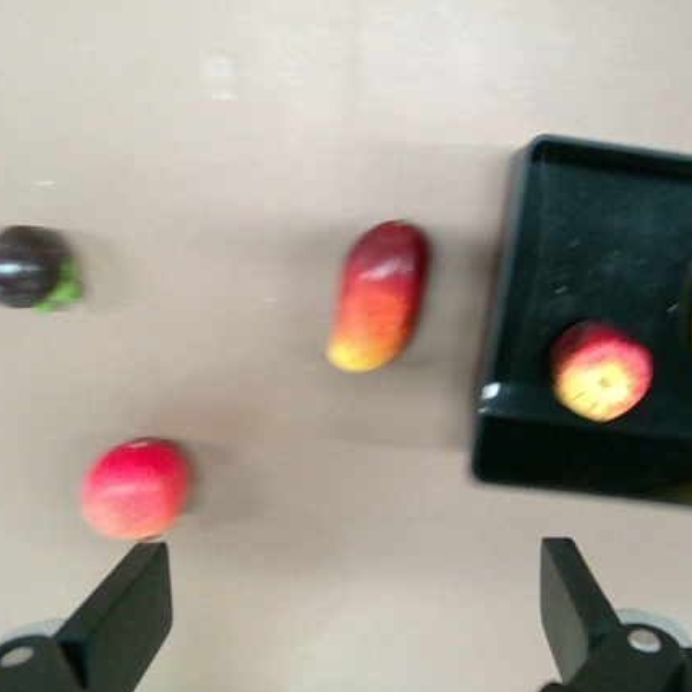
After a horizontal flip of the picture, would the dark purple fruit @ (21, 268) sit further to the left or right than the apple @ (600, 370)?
right

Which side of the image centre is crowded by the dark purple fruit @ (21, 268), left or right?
left

